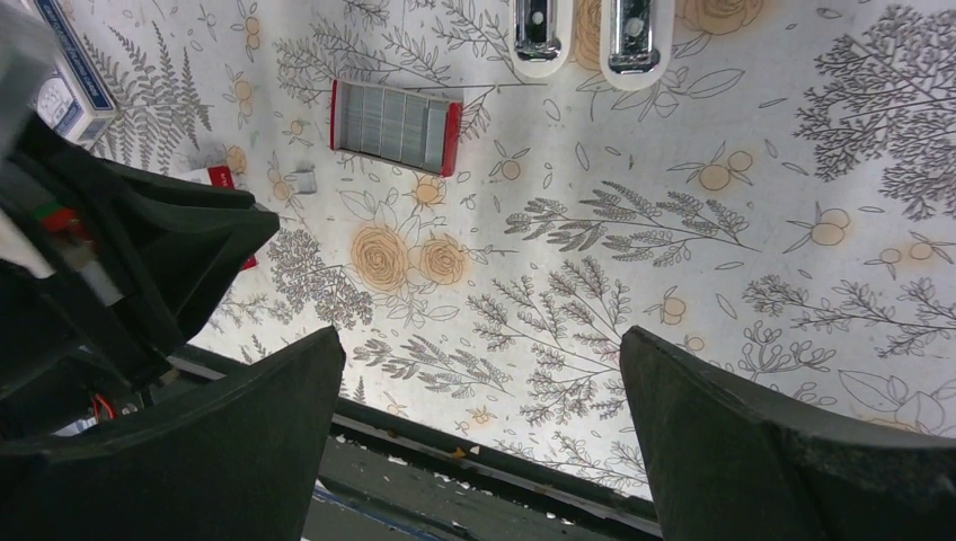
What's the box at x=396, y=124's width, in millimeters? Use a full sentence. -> Side to side, the width of the box at x=396, y=124 is about 36 millimetres.
